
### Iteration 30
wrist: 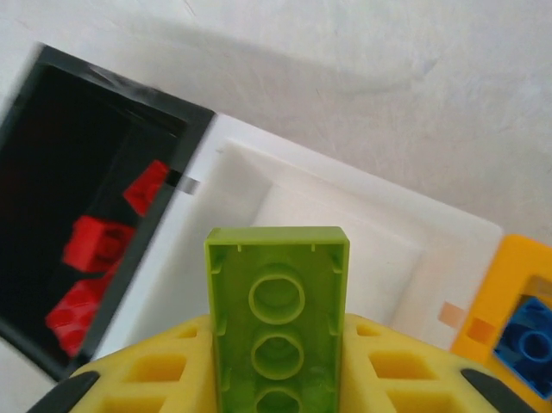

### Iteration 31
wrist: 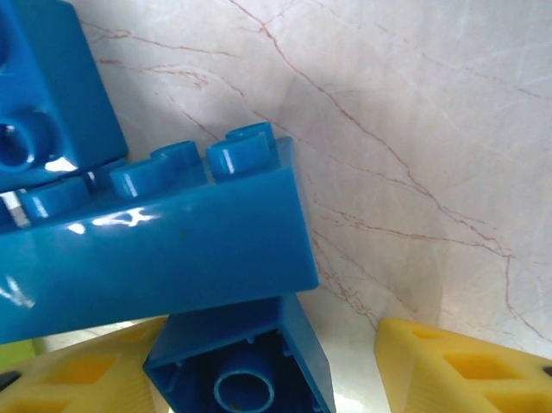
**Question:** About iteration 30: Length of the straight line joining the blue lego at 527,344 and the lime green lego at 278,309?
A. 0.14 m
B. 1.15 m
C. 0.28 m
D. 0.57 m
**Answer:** A. 0.14 m

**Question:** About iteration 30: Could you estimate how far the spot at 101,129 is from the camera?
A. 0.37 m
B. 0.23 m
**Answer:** B. 0.23 m

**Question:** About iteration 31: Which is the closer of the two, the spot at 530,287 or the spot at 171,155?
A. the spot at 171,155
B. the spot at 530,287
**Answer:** A. the spot at 171,155

